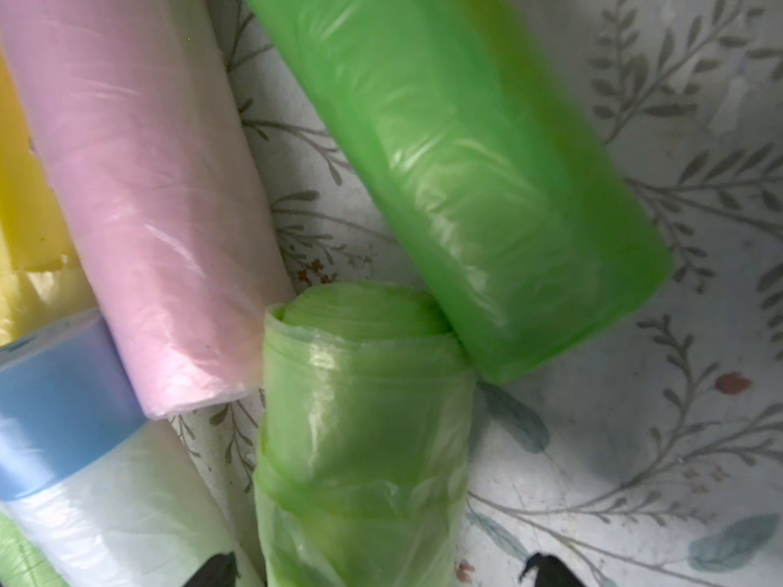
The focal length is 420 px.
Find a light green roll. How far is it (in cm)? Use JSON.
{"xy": [364, 440], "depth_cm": 8.7}
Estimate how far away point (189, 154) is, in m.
0.099
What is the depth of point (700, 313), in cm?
10.0
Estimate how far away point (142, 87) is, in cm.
9.3
